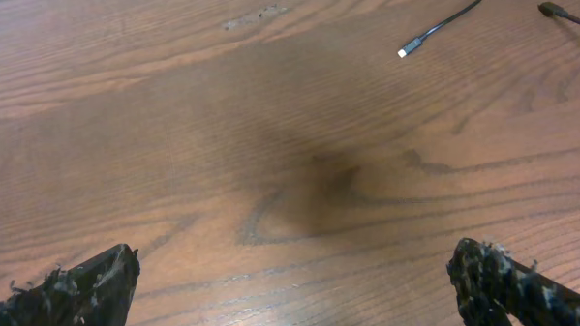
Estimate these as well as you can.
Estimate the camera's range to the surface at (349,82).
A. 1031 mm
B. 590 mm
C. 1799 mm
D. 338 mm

D.

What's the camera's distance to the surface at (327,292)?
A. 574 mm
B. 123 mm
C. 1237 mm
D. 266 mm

D.

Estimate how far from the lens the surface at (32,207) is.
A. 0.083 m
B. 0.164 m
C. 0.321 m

C.

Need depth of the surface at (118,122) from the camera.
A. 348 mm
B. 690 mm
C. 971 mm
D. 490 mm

A.

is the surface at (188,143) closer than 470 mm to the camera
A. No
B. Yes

B.

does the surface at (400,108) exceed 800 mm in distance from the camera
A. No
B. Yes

A.

